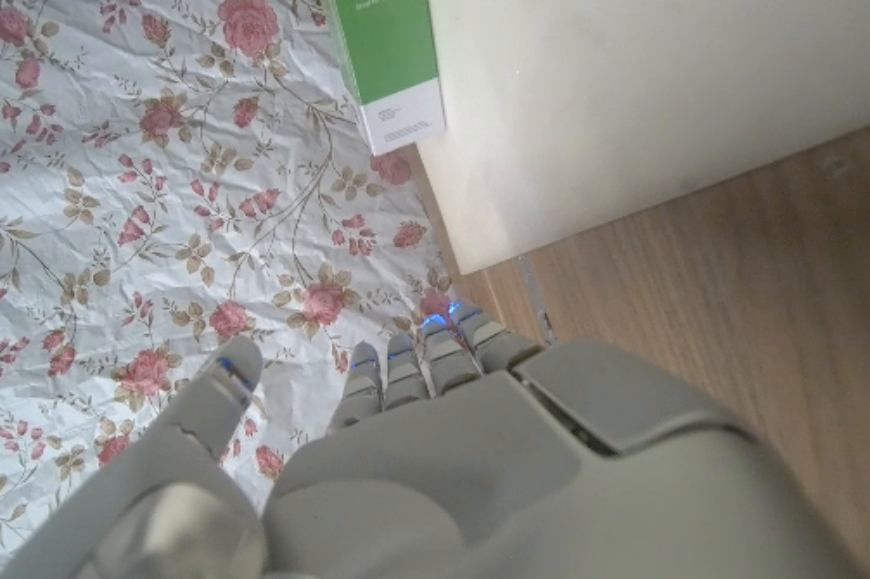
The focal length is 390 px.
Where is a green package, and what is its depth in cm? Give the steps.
Position in the image: (390, 56)
Opposite edges: (349, 71), (434, 45)
Size in the image = √((434 - 349)² + (71 - 45)²) = 89 px
True size ≈ 6.3 cm
Depth = focal length × true size / size in the image = 390 × 6.3 / 89 = 27.6 cm
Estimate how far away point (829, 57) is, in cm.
7.9
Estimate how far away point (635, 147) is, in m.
0.134
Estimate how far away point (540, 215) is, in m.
0.219
